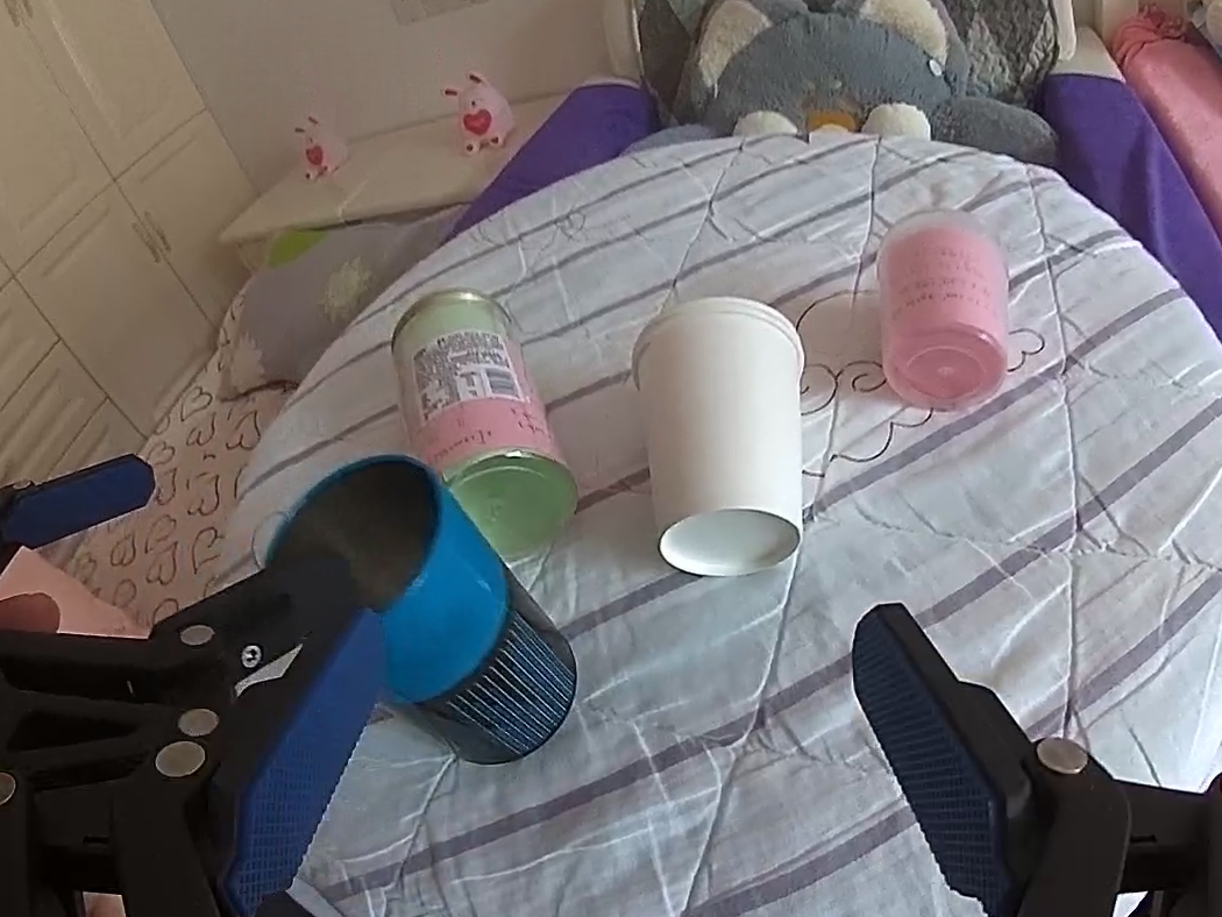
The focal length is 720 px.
> Suppose the grey plush cat @ (876, 66) moved straight down the image without any sideways drift. Would it end up in the left half of the frame?
no
> Is it accurate to tell a viewer of this photo that the pink cup @ (942, 267) sits on the left side of the white paper cup @ (722, 361)?
no
> From the viewpoint of someone standing in front of the camera but facing away from the lens, on which side, left or right, does the blue tin cup @ (483, 666) sit relative to the white paper cup @ (722, 361)?
left
> If the grey plush cat @ (876, 66) is tapped gently on its right side as the camera sees it, so it shifts a bit, are the blue tin cup @ (483, 666) and the grey plush cat @ (876, 66) closer together or further apart afterwards?
closer together
> If this photo were flipped upside down, would the pink cup @ (942, 267) appear above the grey plush cat @ (876, 66)?
yes
